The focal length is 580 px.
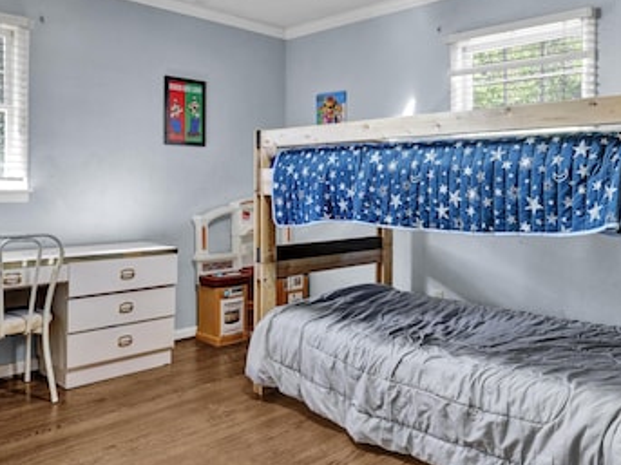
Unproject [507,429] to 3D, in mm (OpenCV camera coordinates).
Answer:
(742, 735, 2158)

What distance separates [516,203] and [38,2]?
3159 mm

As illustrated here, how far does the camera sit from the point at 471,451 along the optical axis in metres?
2.27

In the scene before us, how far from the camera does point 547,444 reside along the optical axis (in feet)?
6.68

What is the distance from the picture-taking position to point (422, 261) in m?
4.04

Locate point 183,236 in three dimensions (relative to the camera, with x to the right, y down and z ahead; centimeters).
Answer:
(-92, 2, 448)

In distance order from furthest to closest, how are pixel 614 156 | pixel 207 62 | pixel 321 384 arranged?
pixel 207 62, pixel 321 384, pixel 614 156

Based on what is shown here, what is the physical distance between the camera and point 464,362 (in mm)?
2381

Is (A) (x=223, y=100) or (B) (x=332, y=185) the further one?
(A) (x=223, y=100)

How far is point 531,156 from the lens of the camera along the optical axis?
2155 millimetres

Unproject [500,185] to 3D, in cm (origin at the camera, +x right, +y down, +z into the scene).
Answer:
(76, -19, 225)

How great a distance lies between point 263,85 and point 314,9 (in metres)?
0.80

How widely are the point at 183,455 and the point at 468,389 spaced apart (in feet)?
4.19

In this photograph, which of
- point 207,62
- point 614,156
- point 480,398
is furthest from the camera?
point 207,62

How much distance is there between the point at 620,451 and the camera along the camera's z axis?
6.02 feet

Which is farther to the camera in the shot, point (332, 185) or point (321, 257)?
point (321, 257)

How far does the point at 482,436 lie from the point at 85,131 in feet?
10.1

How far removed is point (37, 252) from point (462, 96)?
2765 millimetres

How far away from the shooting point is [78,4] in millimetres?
3850

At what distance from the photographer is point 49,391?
3451 millimetres

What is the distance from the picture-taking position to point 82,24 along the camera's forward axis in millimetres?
3877

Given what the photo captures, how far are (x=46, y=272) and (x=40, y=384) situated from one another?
723 millimetres

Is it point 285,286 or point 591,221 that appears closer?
point 591,221
